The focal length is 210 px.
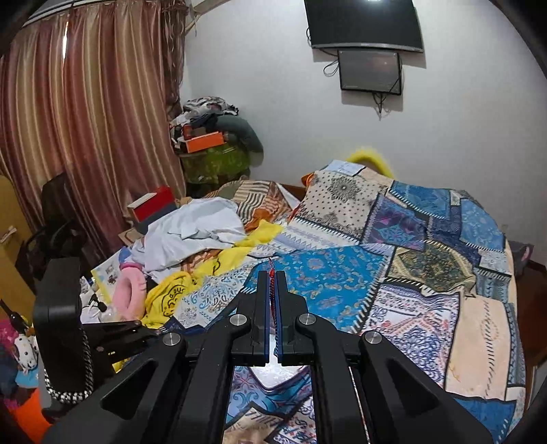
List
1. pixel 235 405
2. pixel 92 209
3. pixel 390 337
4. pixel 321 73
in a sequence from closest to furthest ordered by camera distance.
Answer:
1. pixel 235 405
2. pixel 390 337
3. pixel 321 73
4. pixel 92 209

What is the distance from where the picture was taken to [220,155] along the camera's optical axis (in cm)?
154.2

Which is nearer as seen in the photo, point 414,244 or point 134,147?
point 414,244

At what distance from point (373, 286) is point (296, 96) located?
1459 millimetres

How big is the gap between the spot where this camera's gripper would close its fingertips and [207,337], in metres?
0.07

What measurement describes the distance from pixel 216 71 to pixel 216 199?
1.40 meters

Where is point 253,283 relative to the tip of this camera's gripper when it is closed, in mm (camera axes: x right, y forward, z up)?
(-25, 249, -69)

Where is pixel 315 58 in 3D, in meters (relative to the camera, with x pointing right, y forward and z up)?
(0.340, 1.089, 1.151)

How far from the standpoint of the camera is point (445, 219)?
524 mm

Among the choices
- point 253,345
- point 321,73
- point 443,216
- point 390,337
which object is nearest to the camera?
point 253,345

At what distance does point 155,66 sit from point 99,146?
0.91 m

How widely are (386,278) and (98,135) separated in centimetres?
192.0

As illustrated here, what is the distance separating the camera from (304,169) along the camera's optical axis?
64.41 inches

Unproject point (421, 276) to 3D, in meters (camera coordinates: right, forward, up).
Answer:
(0.329, 0.350, -0.108)

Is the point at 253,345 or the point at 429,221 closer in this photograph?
the point at 253,345

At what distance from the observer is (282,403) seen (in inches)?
7.70

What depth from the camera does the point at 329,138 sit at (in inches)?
54.48

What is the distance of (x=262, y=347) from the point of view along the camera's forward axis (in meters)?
0.07

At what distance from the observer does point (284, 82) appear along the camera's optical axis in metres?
1.31

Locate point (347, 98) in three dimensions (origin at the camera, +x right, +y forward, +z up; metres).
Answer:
(0.544, 1.149, 0.851)

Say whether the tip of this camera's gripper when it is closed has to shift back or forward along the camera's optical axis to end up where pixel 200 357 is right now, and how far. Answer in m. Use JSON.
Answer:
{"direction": "back", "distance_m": 0.071}

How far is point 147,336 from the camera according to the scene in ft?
0.50

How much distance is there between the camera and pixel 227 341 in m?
0.07

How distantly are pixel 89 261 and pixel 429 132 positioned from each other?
8.897 feet

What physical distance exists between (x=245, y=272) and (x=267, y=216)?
627 mm

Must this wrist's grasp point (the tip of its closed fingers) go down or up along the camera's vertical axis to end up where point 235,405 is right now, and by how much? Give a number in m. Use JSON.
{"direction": "down", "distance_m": 0.193}

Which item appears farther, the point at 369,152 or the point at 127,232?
the point at 369,152
